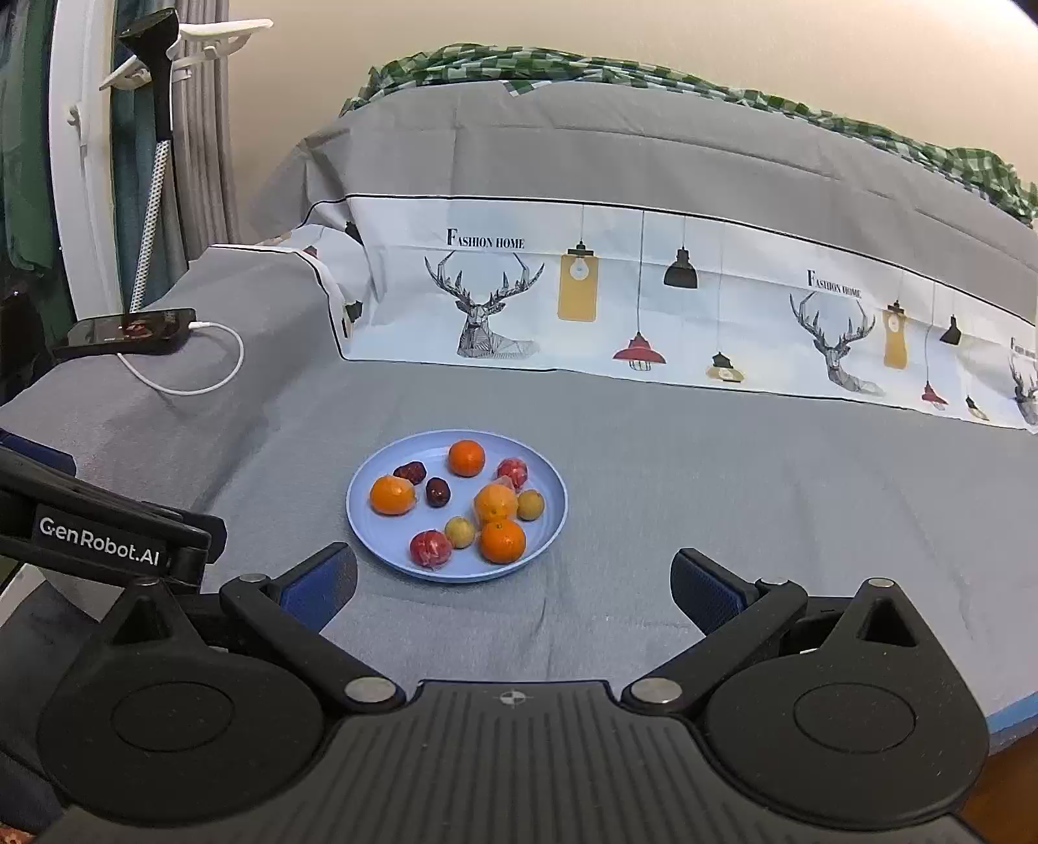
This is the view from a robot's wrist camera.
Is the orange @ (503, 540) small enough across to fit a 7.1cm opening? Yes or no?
yes
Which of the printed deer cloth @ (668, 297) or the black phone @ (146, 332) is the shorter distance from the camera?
The black phone is closer to the camera.
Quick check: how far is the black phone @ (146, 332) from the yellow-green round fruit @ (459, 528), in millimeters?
Looks like 358mm.
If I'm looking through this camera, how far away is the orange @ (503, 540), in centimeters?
Looks like 38.6cm.
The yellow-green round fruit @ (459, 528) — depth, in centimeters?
The camera is 39.8cm from the yellow-green round fruit @ (459, 528).
